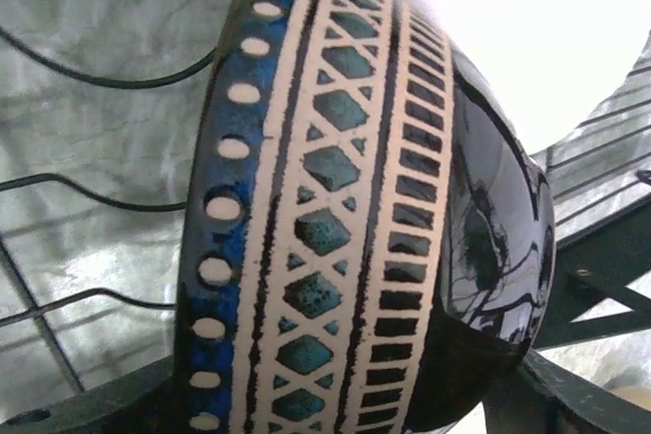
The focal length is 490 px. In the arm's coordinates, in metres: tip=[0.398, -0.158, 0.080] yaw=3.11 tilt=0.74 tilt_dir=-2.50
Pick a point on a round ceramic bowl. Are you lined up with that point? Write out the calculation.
Round ceramic bowl: at (367, 244)
Where the gripper would land, going straight down: (271, 251)
Offset right in the image ≈ -0.033 m (as if seen from straight overhead; perspective puts the point's pixel right of the landing spot)
Offset up in the image ≈ 0.053 m
Image right, in the arm's axes = (cos(yaw), sin(yaw)) = (cos(3.11), sin(3.11)) = (-1.000, 0.032)
Image up, in the arm's axes = (-sin(yaw), cos(yaw)) = (-0.032, -1.000)
Move = offset right * image right + offset up * image up = -0.033 * (-1.000, 0.032) + 0.053 * (-0.032, -1.000) = (0.031, -0.054) m
Goal = tip + move = (0.398, -0.158) + (0.031, -0.054) = (0.429, -0.212) m
Distance to move = sqrt(0.031^2 + (-0.054)^2) = 0.062 m
Lined up (within 0.02 m)? 0.062 >= 0.02, so no
